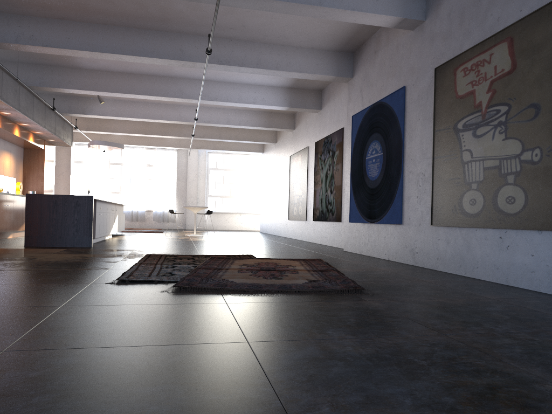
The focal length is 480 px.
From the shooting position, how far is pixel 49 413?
1.49 metres

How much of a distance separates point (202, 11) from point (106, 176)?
16.0 metres

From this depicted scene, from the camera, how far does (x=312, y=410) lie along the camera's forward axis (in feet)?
5.13

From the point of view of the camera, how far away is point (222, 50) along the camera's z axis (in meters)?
8.92

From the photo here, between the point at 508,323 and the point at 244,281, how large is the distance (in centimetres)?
233

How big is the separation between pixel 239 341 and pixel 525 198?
3496 millimetres

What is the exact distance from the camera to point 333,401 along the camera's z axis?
5.39 ft

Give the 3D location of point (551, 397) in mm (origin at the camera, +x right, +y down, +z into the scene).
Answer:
(928, 656, 1737)

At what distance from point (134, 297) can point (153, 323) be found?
92 cm

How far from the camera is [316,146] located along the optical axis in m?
12.7

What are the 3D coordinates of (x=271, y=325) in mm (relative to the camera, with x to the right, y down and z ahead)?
(-142, 631, 2793)

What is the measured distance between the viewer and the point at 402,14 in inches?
262

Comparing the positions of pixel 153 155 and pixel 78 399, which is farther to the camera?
pixel 153 155

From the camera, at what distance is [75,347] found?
87.4 inches

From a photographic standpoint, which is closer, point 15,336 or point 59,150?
point 15,336

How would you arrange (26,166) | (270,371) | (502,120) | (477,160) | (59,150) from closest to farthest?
(270,371) < (502,120) < (477,160) < (26,166) < (59,150)

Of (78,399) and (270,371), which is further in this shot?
(270,371)

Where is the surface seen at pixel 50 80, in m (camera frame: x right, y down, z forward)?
(-5.59, -3.12, 10.85)

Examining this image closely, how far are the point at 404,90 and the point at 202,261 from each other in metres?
3.94

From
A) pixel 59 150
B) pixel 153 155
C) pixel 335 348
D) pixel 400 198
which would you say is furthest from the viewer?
pixel 153 155

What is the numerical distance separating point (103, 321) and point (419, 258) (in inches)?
192

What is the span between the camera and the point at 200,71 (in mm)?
11039

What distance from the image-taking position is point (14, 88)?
9687 mm
